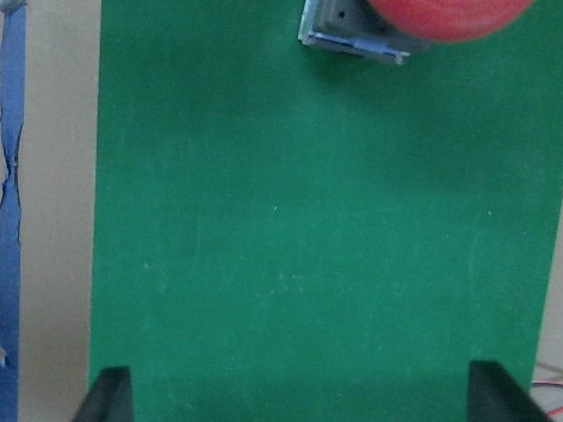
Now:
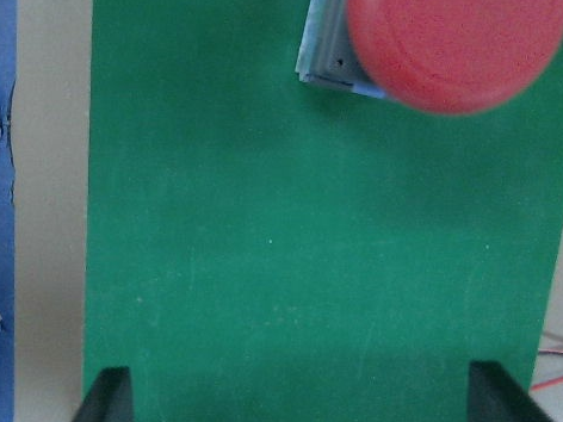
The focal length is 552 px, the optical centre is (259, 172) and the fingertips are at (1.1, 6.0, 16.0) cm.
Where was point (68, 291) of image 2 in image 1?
[72, 325]
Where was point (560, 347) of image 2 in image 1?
[555, 378]
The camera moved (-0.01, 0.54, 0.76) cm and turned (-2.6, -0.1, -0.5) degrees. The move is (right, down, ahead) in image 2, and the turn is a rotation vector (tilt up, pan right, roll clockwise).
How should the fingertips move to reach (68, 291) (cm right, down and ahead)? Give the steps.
In image 1: (72, 325)
Lens distortion: small
Corrected for the turn = (72, 325) rotated by (2.6, 0.1, 0.5) degrees = (74, 297)
Shift in x = 74 - 68 = 6 px, too small to triangulate
Estimated depth ≈ 24.3 cm
Right of the camera = (x - centre x) · depth / focal length = (68 - 259) · 24.3 / 552 = -8.4 cm
Down from the camera = (y - centre y) · depth / focal length = (291 - 172) · 24.3 / 552 = 5.2 cm
From the fingertips = (right, down, depth) - fingertips = (-8.4, 5.2, 24.3) - (1.1, 6.0, 16.0) = (-9.5, -0.8, 8.3) cm
Between the fingers? no
